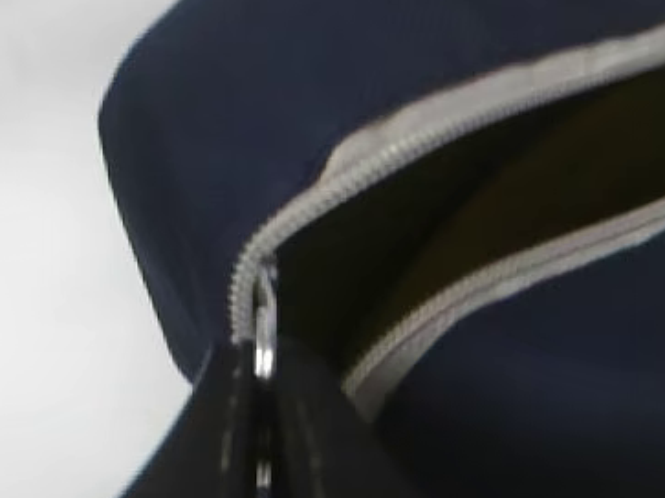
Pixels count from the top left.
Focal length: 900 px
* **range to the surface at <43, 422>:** 380 mm
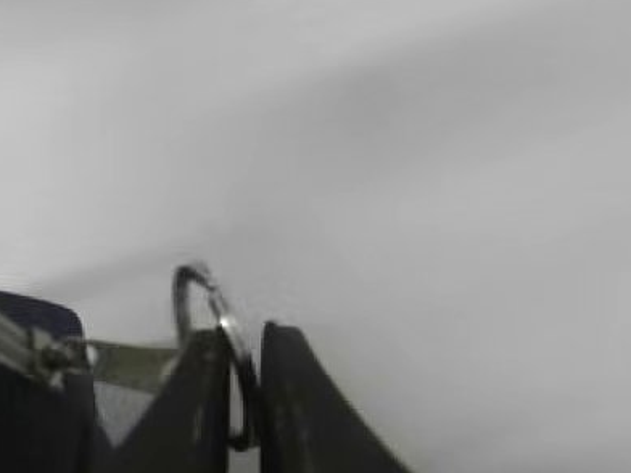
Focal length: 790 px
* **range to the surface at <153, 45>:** 363 mm
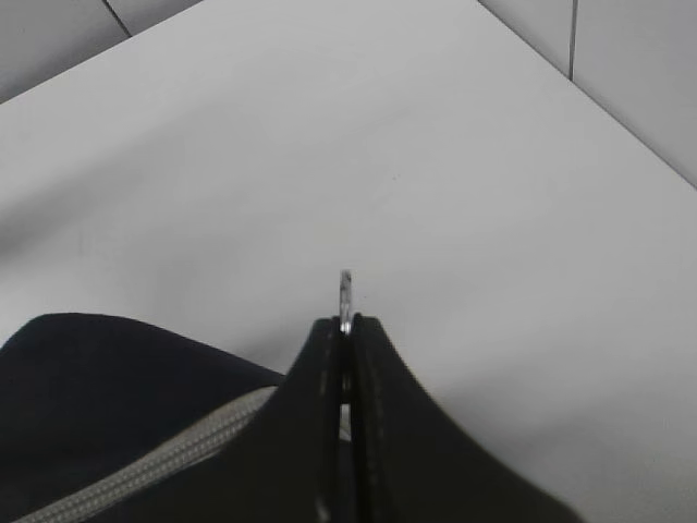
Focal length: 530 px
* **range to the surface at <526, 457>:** 287 mm
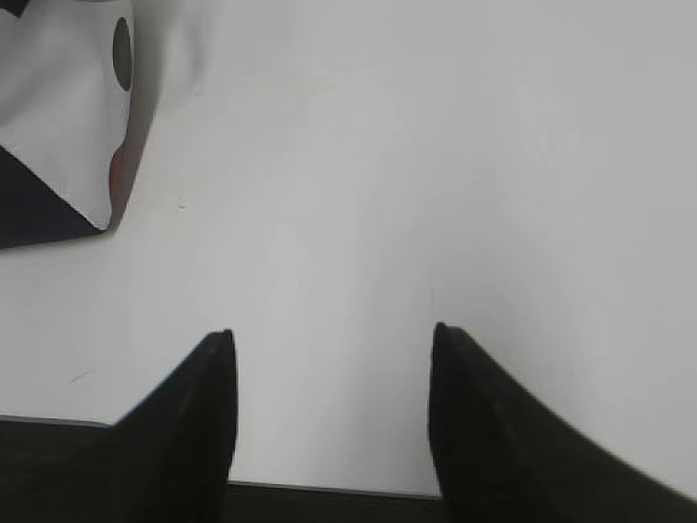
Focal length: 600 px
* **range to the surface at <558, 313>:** 352 mm
